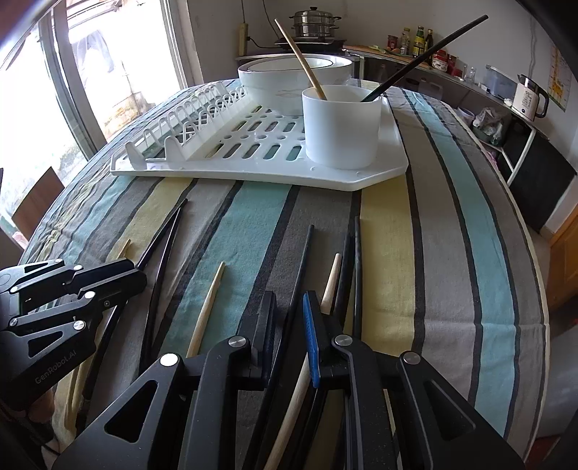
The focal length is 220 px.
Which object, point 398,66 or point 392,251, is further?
point 398,66

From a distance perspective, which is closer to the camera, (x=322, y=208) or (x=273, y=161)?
(x=322, y=208)

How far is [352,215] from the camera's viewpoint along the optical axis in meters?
0.163

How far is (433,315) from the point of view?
0.114m

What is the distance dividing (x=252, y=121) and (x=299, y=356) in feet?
0.903

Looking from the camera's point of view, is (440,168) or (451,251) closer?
(451,251)

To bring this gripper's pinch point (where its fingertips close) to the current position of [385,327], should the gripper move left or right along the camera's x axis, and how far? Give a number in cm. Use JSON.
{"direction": "right", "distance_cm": 5.6}

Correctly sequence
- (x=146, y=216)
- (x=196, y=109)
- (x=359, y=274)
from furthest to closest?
(x=196, y=109), (x=146, y=216), (x=359, y=274)

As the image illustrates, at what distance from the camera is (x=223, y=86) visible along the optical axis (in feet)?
1.151

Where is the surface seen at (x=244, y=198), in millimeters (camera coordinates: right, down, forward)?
(-36, -37, 181)

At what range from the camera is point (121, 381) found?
0.096 m

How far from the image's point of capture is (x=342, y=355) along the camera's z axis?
0.071 metres

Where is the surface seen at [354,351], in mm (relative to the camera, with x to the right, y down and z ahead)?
(24, 39, 70)

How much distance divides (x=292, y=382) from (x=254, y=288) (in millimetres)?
61

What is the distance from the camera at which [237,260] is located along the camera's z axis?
0.147 metres

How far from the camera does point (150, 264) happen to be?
15.0 centimetres

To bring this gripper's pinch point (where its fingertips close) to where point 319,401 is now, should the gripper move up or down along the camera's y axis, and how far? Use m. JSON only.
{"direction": "down", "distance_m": 0.046}

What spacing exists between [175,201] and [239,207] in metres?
0.070

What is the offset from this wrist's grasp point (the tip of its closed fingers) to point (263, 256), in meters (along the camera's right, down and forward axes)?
(-0.017, -0.027, 0.018)

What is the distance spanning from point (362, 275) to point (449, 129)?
1.078 feet

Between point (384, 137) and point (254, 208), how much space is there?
15.6cm

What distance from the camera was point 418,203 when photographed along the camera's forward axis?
0.550 ft

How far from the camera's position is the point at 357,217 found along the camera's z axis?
16.0cm

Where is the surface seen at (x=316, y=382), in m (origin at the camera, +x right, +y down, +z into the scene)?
(0.010, 0.048, 0.065)

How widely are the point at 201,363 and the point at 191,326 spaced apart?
5.9 cm

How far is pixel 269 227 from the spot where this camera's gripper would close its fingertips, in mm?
59

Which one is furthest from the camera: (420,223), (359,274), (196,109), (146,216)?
(196,109)
